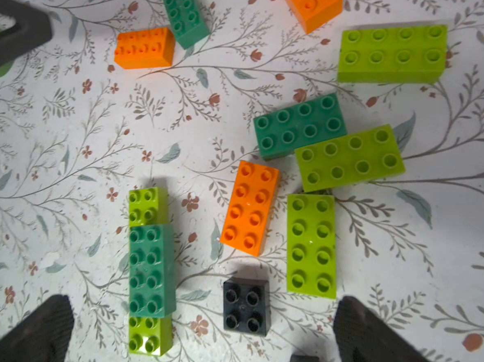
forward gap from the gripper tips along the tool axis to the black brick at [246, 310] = 7 cm
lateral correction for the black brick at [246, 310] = right
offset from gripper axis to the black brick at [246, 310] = 3 cm to the right, 10 cm down
